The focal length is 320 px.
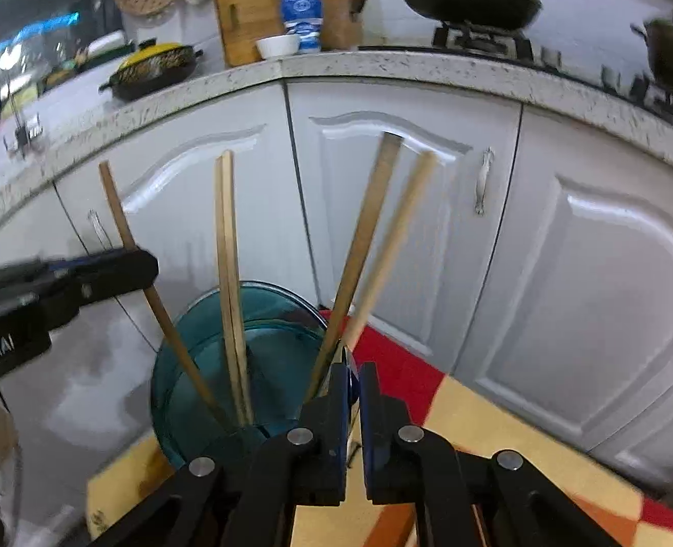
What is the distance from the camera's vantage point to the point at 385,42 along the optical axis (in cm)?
86.1

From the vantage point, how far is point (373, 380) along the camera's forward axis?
10.7 cm

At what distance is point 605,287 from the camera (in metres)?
0.344

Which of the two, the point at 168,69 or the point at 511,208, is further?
the point at 168,69

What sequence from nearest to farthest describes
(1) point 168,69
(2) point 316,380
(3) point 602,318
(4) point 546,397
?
(2) point 316,380 → (3) point 602,318 → (4) point 546,397 → (1) point 168,69

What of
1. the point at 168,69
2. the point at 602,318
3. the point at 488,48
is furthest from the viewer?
the point at 168,69

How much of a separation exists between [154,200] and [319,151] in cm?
33.4

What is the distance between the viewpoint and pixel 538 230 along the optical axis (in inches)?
15.46

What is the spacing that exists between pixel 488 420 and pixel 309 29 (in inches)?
36.50

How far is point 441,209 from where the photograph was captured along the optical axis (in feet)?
1.635

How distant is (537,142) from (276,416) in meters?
0.425

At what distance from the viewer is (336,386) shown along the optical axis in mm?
104

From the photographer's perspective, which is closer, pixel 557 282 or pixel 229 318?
pixel 229 318

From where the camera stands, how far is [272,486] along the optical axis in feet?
0.190

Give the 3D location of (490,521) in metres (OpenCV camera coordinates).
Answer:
(0.036, 0.057, 0.050)

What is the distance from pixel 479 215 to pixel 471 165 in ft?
0.268

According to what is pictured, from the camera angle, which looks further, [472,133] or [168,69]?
[168,69]

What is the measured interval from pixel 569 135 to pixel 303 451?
0.428 meters

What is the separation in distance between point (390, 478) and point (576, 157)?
42.0cm

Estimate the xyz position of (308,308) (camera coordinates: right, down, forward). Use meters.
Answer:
(-0.017, 0.020, 0.183)

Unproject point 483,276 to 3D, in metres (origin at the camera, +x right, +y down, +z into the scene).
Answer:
(0.256, 0.003, 0.510)

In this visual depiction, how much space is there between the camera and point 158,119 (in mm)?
399

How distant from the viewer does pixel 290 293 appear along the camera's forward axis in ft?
0.613
